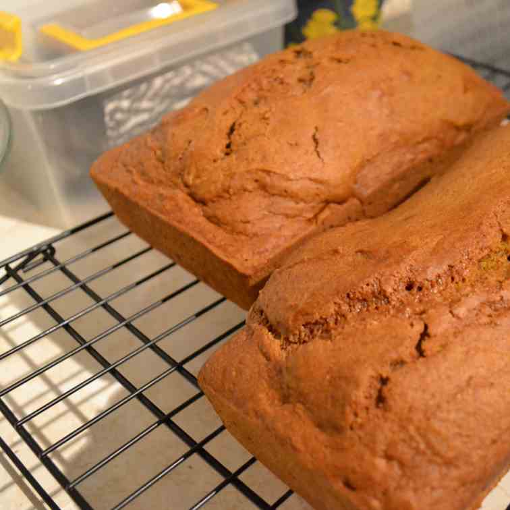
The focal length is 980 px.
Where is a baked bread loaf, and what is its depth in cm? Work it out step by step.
Location: (294, 152)
Endpoints: (122, 220), (479, 78)
Size in pixels = √((479 − 122)² + (220 − 78)²) = 384 px
Physical size ≈ 19.0 cm
Depth = focal length × physical size ÷ size in pixels = 980 × 19.0 ÷ 384 = 48.5 cm
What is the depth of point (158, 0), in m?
0.584
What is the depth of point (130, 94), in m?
0.580
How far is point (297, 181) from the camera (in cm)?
46.4
